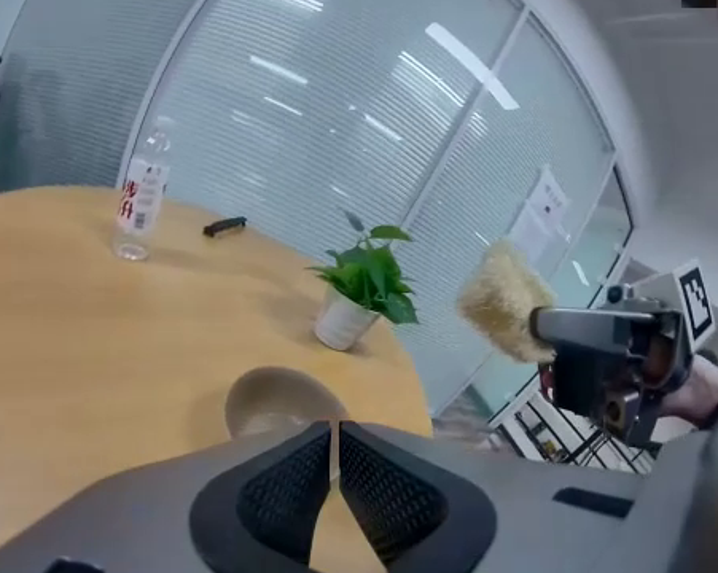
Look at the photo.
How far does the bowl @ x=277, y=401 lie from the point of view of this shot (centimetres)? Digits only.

21.8

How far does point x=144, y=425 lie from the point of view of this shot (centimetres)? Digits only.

13.4

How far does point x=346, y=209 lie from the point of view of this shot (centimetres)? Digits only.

92.3

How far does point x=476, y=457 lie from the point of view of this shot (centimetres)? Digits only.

6.3

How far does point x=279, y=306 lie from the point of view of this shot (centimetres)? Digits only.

43.0

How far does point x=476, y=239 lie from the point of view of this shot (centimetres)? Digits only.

109.7

